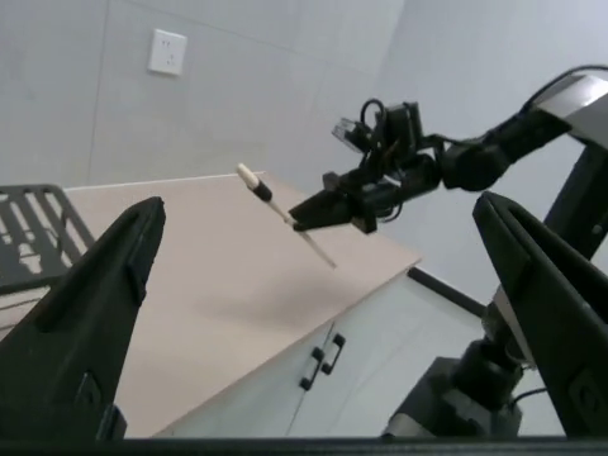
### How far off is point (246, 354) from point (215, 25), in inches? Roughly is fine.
Around 30 inches.

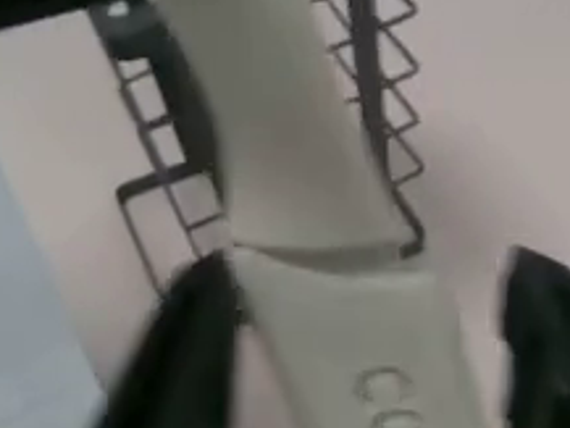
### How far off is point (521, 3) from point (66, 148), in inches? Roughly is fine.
Around 12 inches.

